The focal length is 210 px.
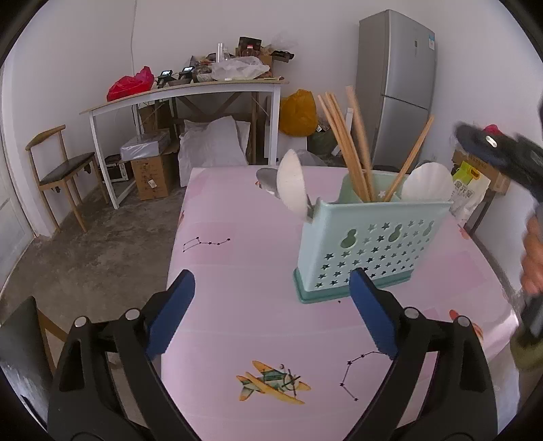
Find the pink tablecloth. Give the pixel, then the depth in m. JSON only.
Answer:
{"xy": [237, 305], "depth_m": 0.236}

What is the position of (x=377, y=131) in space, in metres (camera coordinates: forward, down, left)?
(1.584, -0.758, -0.938)

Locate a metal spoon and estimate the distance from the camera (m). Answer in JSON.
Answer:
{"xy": [267, 179], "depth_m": 0.211}

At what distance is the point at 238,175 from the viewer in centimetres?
52.2

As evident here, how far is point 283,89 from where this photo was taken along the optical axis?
184.8 centimetres

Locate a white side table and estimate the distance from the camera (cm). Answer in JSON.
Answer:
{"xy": [190, 91], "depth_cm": 79.0}

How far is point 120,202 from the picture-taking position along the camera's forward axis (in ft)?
4.00

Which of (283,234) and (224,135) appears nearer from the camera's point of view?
(283,234)

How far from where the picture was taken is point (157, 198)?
51.19 inches

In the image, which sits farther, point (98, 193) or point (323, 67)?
point (323, 67)

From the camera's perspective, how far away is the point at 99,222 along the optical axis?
3.409 ft

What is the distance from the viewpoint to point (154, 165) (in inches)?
45.86

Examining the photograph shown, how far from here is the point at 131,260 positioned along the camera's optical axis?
33.33 inches

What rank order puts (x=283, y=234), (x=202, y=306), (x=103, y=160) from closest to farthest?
1. (x=202, y=306)
2. (x=283, y=234)
3. (x=103, y=160)

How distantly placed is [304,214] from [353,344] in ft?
0.54

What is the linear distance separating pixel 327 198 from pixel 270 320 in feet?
1.00

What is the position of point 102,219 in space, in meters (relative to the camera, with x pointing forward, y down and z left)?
(1.063, 0.027, 1.154)

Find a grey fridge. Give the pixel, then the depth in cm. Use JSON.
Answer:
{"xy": [400, 84], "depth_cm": 130.3}

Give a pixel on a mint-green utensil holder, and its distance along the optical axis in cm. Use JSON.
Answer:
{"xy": [369, 247], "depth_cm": 19.9}

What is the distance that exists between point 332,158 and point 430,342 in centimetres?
212.7

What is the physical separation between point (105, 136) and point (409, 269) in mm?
2294

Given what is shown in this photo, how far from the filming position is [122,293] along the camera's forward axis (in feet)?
2.26

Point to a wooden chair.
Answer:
[57, 169]
